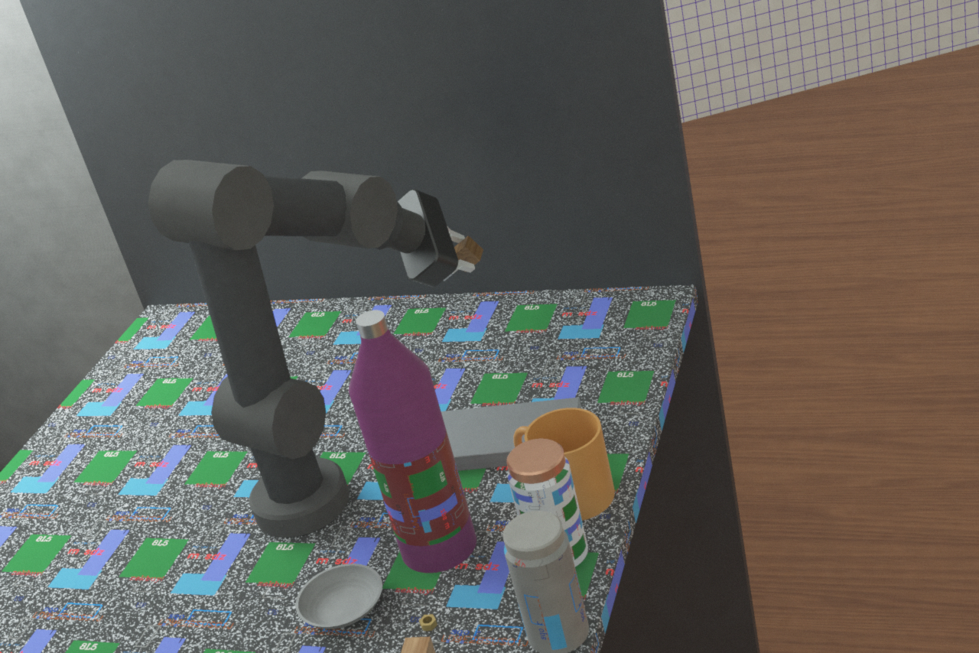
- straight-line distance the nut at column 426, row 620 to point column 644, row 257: 0.69 m
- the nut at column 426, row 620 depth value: 1.42 m
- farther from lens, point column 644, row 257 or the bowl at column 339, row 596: point column 644, row 257
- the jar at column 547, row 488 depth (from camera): 1.38 m
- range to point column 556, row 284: 1.96 m
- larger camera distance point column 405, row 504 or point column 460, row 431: point column 460, row 431
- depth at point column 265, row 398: 1.52 m
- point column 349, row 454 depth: 1.72 m
